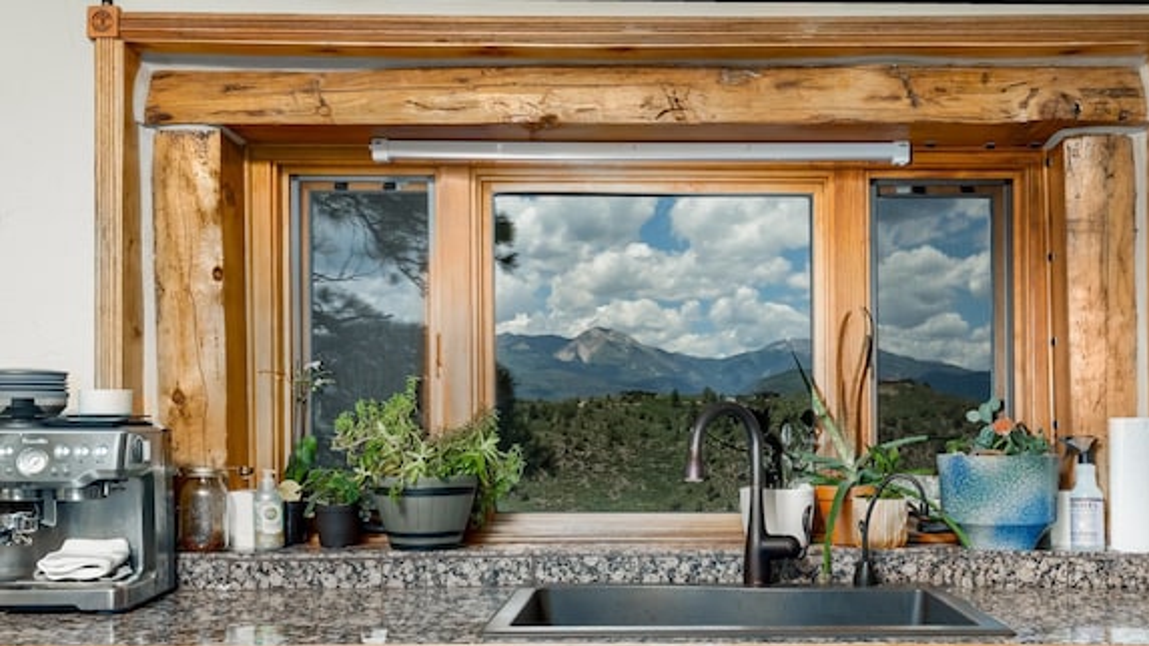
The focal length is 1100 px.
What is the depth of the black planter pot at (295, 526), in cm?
258.8
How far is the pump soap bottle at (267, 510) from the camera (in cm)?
249.0
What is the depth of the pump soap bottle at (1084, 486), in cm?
245.1
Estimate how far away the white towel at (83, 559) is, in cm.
214.8
